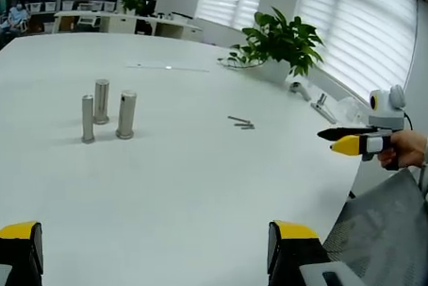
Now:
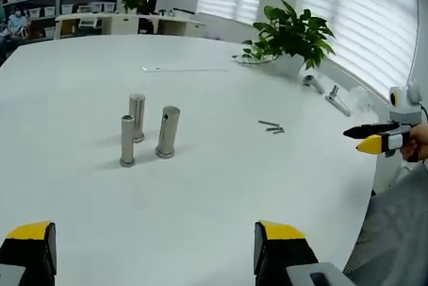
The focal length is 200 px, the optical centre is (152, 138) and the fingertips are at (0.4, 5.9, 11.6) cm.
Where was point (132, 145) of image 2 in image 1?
[92, 124]
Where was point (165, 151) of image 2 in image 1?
[123, 132]
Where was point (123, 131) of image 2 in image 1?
[83, 111]
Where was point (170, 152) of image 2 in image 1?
[128, 133]
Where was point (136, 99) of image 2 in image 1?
[100, 84]
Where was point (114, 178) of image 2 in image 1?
[72, 152]
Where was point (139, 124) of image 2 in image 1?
[103, 107]
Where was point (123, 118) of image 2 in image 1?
[83, 98]
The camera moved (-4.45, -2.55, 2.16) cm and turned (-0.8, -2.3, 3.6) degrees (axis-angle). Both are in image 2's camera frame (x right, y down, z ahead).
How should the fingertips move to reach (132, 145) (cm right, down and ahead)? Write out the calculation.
Match in image 1: (92, 124)
Lens distortion: too large to triangulate
Depth by eye ≈ 22.9 cm
Right of the camera = (x − centre x) × depth / focal length = (132 − 152) × 22.9 / 200 = -2.3 cm
Down from the camera = (y − centre y) × depth / focal length = (145 − 138) × 22.9 / 200 = 0.8 cm
Offset = (right, down, depth) − fingertips = (-2.3, 0.8, 22.9) − (0.4, 5.9, 11.6) = (-2.7, -5.1, 11.3) cm
Between the fingers? no
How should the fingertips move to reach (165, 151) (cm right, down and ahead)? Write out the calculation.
Match in image 1: (123, 132)
Lens distortion: small
Without the rotation = (123, 132) rotated by (0.8, 2.3, -3.6) degrees = (131, 131)
Shift in x = 131 − 165 = -34 px
Pixels from centre = 131 − 152 = -21 px
Depth = (focal length × move right − pixels from centre × move ahead) / shift = (200 × (-4.45) − (-21) × 2.16) / (-34) = (-890 − (-45.36)) / (-34) = -844.64 / (-34) = 24.8 cm
Right of the camera = (x − centre x) × depth / focal length = (165 − 152) × 24.8 / 200 = 1.6 cm
Down from the camera = (y − centre y) × depth / focal length = (151 − 138) × 24.8 / 200 = 1.6 cm
Offset = (right, down, depth) − fingertips = (1.6, 1.6, 24.8) − (0.4, 5.9, 11.6) = (1.2, -4.3, 13.2) cm
Between the fingers? no
